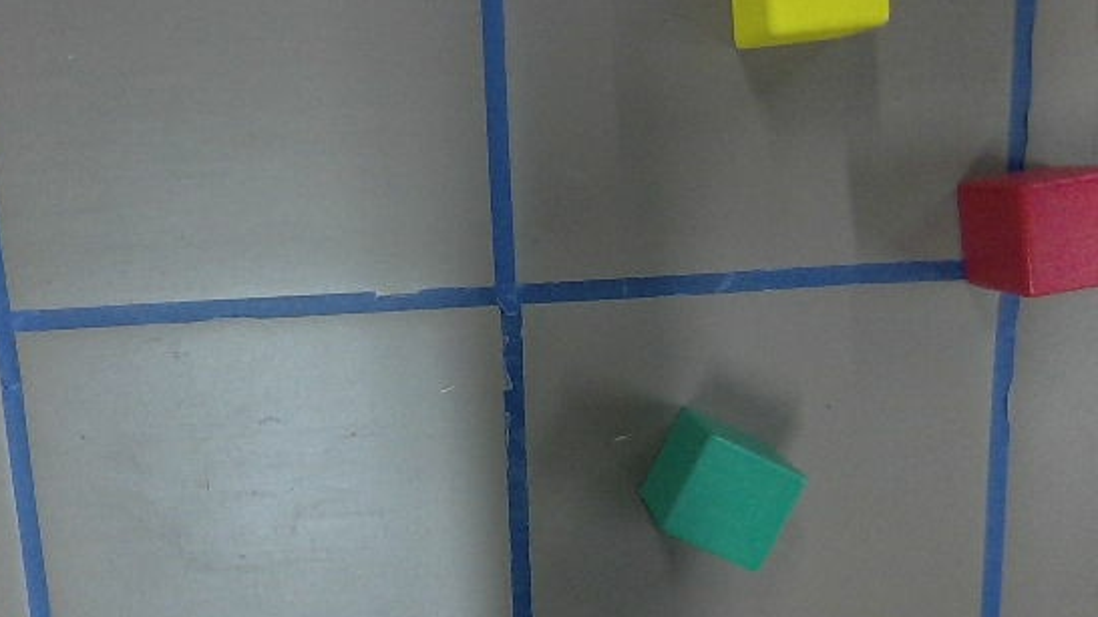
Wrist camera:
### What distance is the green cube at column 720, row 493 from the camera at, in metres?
approximately 0.41 metres

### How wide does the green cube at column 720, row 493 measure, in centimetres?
approximately 6 centimetres

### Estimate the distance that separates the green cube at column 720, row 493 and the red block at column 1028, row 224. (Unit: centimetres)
approximately 17 centimetres

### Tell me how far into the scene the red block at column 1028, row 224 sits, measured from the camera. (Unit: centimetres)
approximately 39 centimetres

